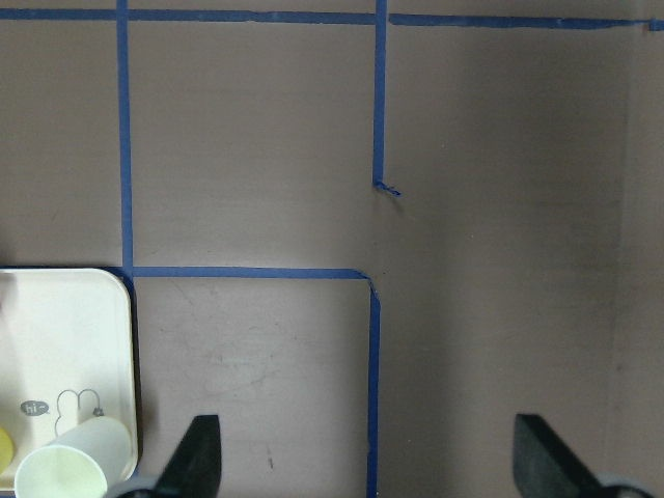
distance from fingertips to the white cup at column 75, row 476? Use a full sentence.
=> Measured from the fingertips, the white cup at column 75, row 476 is 17.0 inches away.
